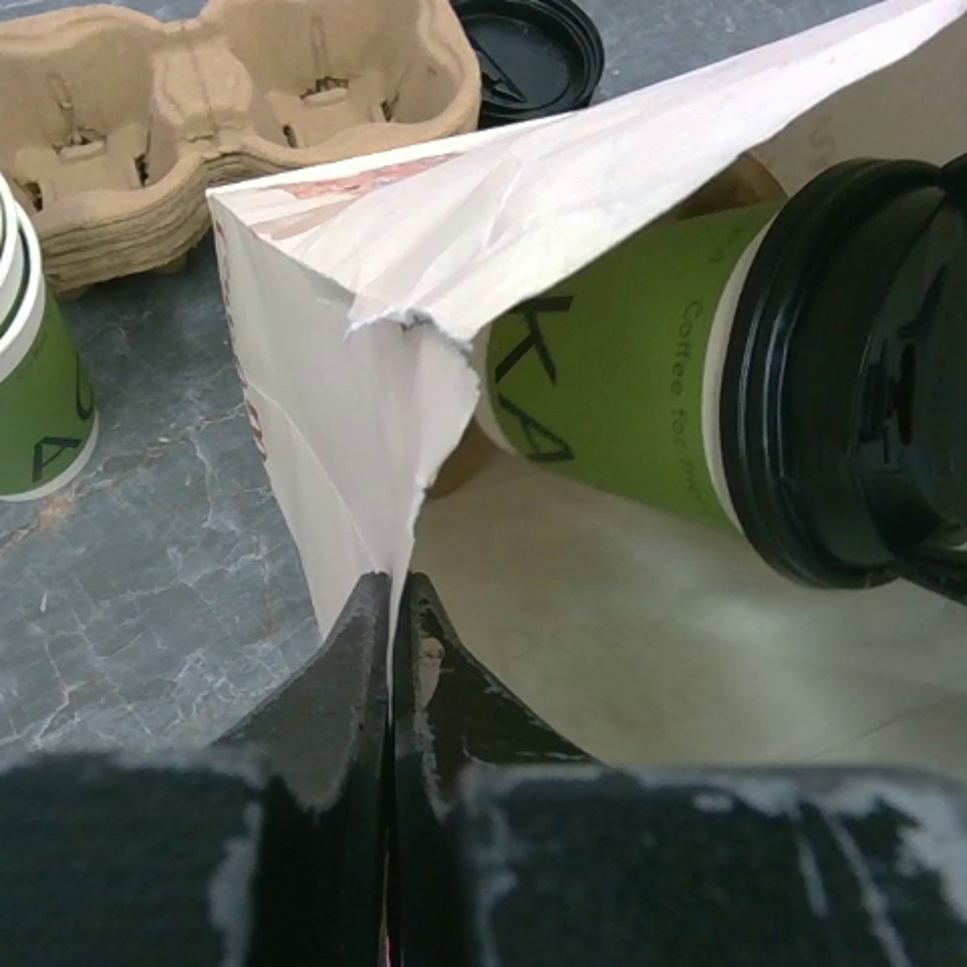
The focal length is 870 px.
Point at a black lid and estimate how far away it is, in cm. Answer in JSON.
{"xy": [881, 351], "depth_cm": 14.8}
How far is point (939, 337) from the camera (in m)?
0.16
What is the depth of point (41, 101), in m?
0.35
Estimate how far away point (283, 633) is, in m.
0.33
